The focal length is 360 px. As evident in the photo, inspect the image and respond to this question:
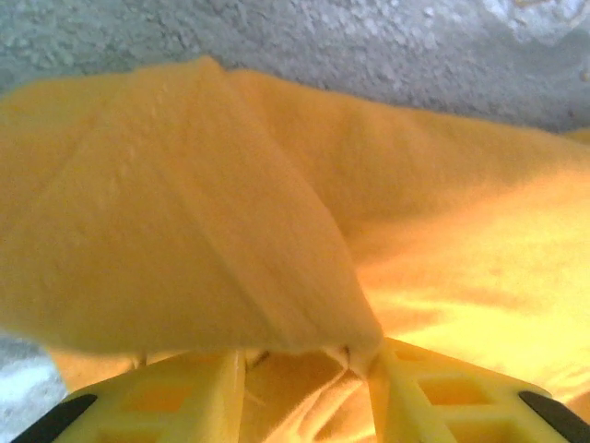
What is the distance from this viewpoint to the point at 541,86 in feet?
0.306

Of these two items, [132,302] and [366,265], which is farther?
[366,265]

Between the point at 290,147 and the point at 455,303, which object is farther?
the point at 455,303

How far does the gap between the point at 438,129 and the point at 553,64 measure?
0.034 m

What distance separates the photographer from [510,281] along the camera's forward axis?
0.123 metres

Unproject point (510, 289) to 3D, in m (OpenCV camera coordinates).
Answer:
(0.074, 0.023, 0.125)

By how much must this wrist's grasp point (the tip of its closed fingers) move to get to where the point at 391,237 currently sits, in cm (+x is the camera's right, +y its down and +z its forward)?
(2.3, -3.1, 0.4)

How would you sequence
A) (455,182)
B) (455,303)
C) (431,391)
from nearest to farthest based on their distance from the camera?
(431,391)
(455,182)
(455,303)

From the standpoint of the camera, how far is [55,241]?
0.073 metres

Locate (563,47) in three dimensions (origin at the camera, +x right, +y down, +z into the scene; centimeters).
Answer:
(6.6, -4.3, 8.9)

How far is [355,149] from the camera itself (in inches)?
3.34

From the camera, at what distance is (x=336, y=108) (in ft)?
0.266

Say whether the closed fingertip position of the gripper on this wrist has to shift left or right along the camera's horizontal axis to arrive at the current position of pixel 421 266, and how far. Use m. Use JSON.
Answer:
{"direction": "right", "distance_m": 0.035}

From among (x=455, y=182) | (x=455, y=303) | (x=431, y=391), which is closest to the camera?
(x=431, y=391)

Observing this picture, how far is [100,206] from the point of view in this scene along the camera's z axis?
0.073 m

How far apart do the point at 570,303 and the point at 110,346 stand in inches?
6.15

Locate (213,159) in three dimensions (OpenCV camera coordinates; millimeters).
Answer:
(-18, -13, 75)

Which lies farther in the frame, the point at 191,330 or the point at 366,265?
the point at 366,265

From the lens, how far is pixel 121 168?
0.072 meters

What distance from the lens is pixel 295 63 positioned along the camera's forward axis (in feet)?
0.249

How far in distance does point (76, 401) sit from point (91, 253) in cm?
2.8

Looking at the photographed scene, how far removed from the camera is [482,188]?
0.307 feet

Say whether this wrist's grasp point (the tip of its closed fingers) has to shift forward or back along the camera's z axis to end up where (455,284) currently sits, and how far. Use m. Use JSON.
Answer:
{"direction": "forward", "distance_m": 0.023}

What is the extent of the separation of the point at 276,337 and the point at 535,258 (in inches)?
3.71

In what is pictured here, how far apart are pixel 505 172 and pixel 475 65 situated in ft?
0.093

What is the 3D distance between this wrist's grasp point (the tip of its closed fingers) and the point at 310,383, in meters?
0.008

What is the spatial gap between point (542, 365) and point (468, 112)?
0.425ft
